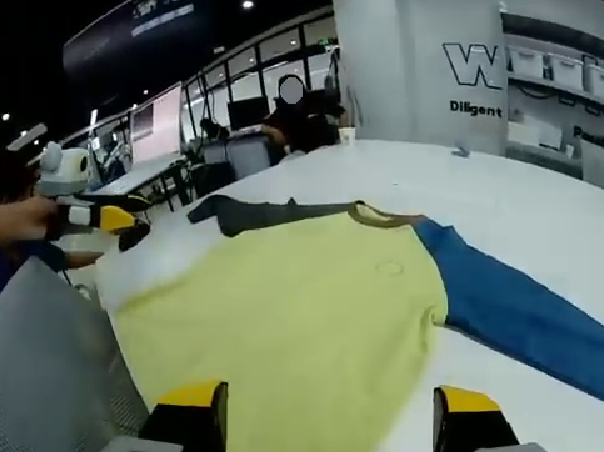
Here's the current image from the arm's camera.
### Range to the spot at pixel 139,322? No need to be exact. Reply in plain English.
Maybe 29 centimetres.

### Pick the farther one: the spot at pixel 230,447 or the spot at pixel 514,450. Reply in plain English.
That's the spot at pixel 230,447.

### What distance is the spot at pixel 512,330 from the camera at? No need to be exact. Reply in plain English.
18 centimetres.

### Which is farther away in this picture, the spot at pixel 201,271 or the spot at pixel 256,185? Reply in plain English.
It would be the spot at pixel 256,185.

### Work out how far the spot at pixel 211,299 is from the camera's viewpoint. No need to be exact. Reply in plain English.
Maybe 31 centimetres.

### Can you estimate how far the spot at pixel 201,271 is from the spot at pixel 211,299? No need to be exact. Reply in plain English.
Roughly 7 centimetres.

